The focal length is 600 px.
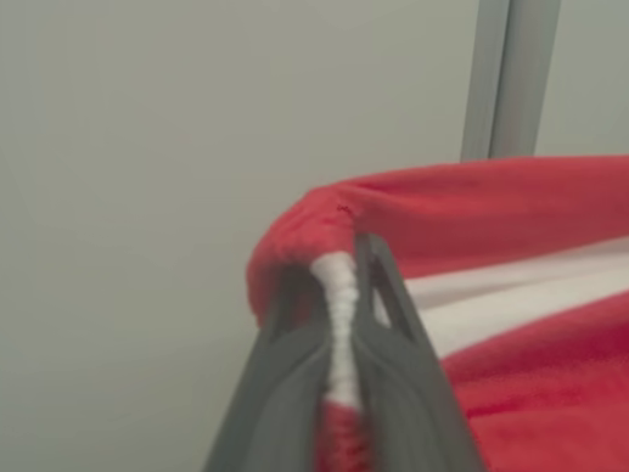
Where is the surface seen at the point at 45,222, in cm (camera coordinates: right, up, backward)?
(-16.9, 0.9, -38.6)

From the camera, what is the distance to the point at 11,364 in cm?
41.4

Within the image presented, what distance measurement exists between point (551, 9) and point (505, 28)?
0.144 feet

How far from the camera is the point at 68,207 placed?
38.7 cm

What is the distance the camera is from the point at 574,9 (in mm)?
462

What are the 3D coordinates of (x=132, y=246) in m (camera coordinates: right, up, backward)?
(-0.122, -0.007, -0.412)

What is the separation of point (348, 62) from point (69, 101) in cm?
18.3

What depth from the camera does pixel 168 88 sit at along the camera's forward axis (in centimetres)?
38.0

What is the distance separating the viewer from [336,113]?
42.8 centimetres

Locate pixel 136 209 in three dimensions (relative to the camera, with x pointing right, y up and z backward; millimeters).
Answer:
(-117, 18, -403)

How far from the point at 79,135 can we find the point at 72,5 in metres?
0.08

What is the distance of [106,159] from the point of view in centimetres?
38.4

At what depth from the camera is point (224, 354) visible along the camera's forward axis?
1.548ft

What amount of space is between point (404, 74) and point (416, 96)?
0.02 metres

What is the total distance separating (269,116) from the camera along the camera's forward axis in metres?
0.41

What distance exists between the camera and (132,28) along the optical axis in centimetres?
36.0

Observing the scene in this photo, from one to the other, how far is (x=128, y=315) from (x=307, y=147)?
0.568 feet

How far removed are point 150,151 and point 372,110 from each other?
6.30 inches
